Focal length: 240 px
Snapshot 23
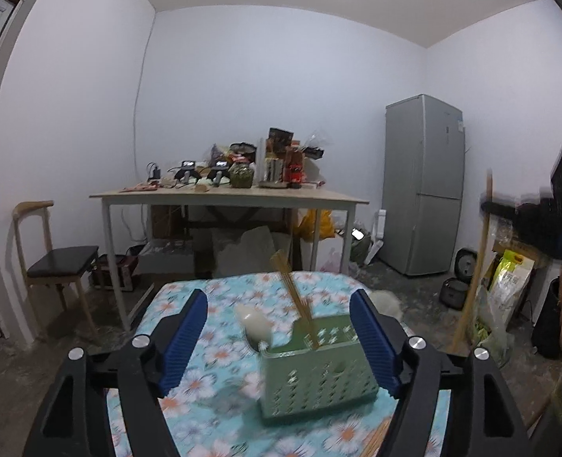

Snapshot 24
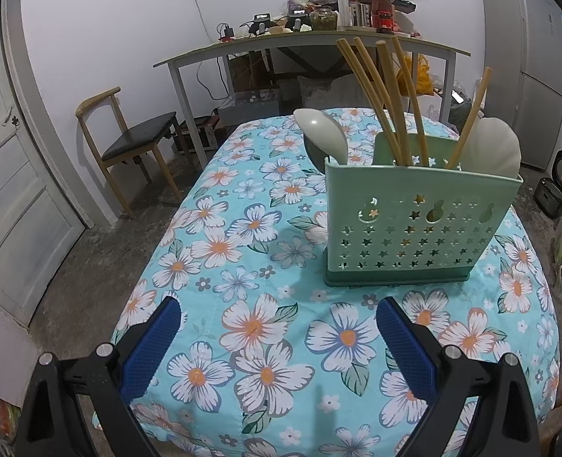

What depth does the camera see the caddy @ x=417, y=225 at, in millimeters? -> 177
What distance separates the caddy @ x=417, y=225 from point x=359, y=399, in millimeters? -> 154
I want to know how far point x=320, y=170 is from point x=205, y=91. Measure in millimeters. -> 2148
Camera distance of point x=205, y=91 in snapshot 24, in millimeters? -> 1850
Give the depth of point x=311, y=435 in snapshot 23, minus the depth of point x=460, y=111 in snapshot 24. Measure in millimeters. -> -1083
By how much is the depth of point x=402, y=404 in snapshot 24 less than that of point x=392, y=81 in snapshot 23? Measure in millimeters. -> 1944
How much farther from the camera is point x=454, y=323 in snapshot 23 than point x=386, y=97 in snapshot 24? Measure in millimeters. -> 1034
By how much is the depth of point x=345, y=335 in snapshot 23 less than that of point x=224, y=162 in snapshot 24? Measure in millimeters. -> 149
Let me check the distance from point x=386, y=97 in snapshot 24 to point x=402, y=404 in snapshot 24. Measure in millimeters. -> 257
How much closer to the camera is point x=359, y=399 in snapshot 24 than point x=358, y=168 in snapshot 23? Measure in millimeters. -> 2131
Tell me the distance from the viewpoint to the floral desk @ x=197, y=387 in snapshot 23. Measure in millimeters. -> 300
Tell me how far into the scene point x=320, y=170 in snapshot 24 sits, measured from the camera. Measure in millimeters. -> 202
